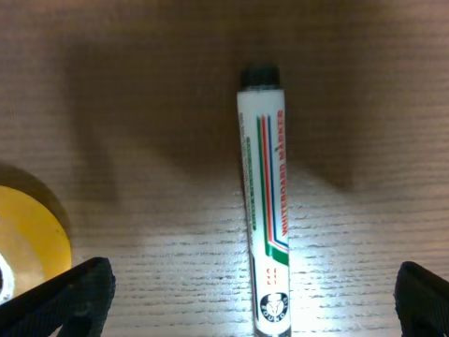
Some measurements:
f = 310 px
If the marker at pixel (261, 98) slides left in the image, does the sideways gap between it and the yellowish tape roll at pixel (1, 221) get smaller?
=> yes
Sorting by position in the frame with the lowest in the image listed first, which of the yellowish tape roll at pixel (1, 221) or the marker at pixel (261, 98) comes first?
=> the yellowish tape roll
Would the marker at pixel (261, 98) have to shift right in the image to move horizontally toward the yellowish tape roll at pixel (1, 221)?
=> no
